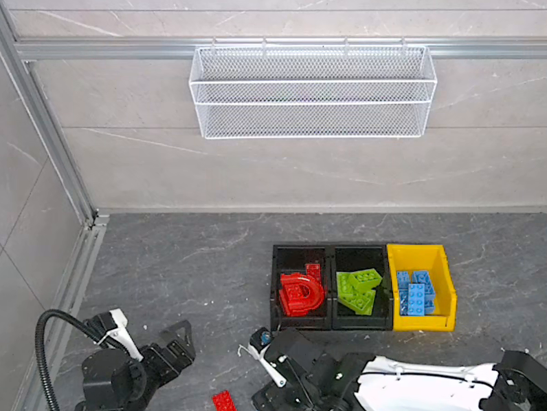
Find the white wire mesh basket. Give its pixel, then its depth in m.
(383, 95), 0.903 m
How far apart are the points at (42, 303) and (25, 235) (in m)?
0.164
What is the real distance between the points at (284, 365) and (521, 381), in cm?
30.1
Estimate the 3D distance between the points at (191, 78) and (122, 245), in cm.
47.2
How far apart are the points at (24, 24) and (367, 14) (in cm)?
62.6
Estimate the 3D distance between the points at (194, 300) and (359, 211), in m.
0.459
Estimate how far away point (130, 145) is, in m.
1.116
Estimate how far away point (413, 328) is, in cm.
100.3
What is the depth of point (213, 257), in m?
1.142
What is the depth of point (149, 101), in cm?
103.6
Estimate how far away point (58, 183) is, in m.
1.150
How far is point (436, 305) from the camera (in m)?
1.048
